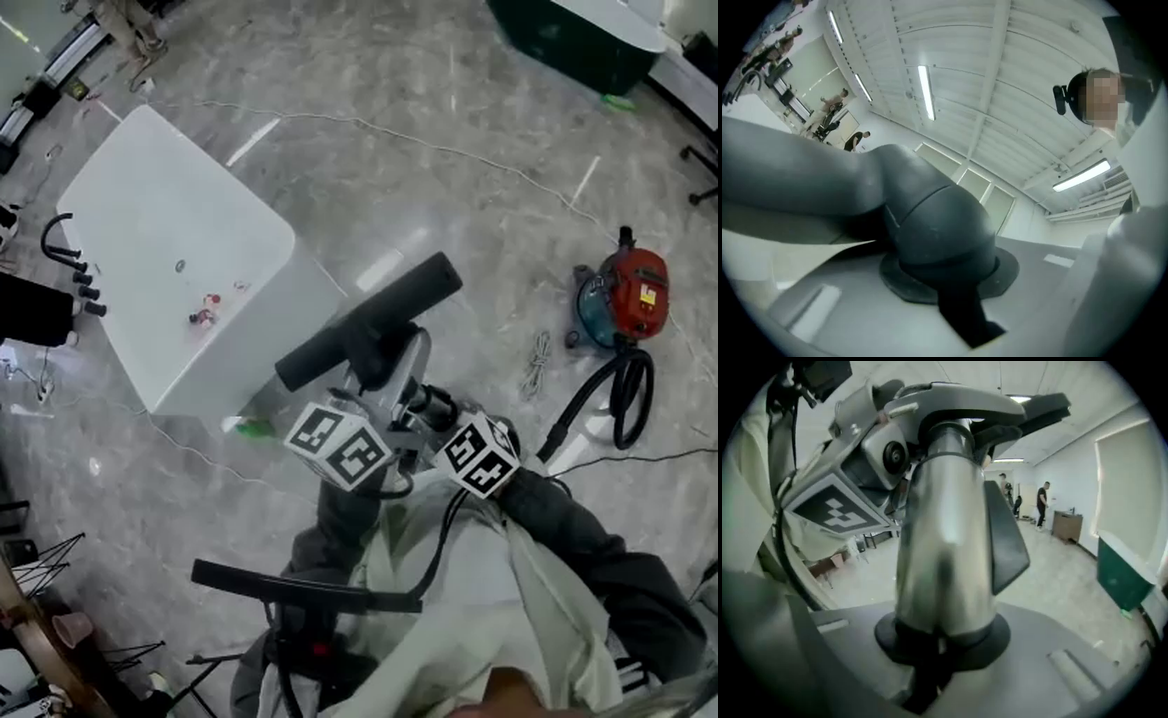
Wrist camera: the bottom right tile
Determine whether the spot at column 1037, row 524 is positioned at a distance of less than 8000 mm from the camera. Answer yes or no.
Yes.
